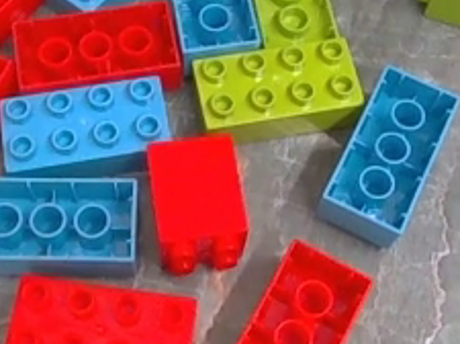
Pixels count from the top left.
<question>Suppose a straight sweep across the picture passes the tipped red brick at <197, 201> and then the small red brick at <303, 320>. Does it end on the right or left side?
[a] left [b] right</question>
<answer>[b]</answer>
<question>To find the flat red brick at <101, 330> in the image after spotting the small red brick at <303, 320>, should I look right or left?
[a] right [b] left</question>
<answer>[b]</answer>
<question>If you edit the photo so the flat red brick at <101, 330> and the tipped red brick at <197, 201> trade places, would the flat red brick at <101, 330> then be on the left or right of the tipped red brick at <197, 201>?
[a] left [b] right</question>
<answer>[b]</answer>
